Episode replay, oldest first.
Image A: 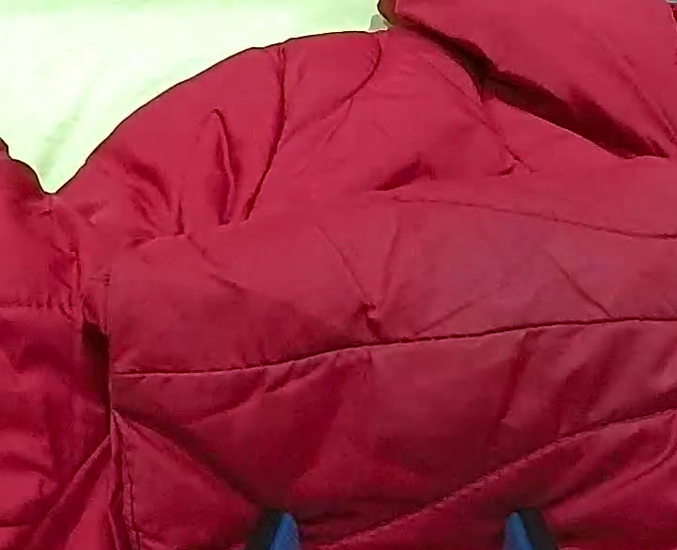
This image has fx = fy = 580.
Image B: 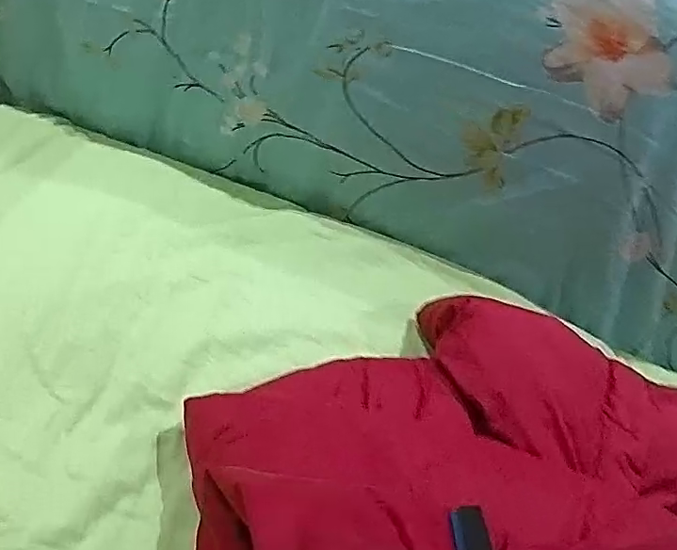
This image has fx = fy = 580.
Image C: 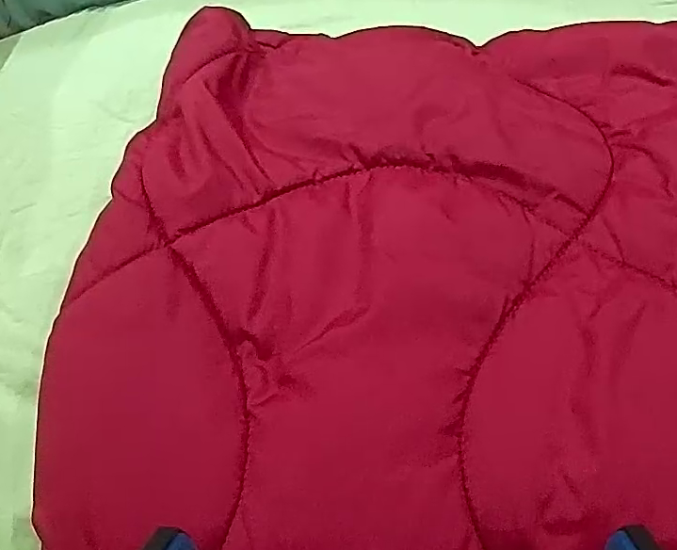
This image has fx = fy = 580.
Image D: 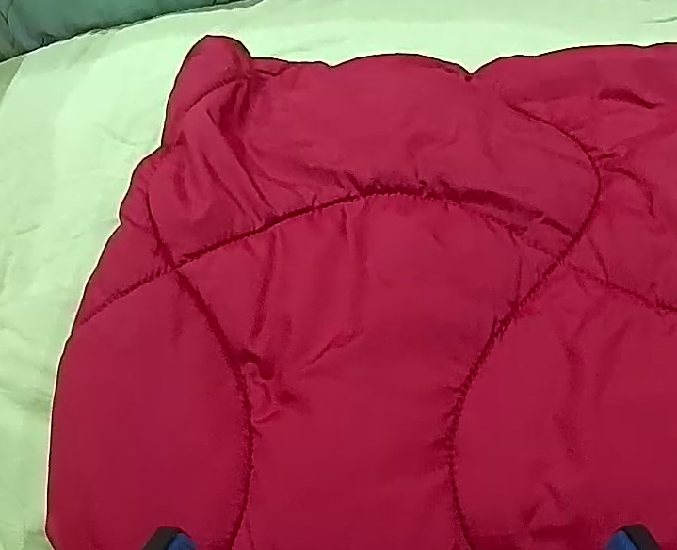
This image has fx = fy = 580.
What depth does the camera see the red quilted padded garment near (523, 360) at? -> 16.6 cm
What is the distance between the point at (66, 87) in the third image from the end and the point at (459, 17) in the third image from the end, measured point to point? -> 30.0 cm
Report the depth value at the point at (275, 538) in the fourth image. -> 14.6 cm
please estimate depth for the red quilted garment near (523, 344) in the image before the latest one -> 15.7 cm
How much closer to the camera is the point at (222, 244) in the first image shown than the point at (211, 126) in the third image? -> 12.0 cm
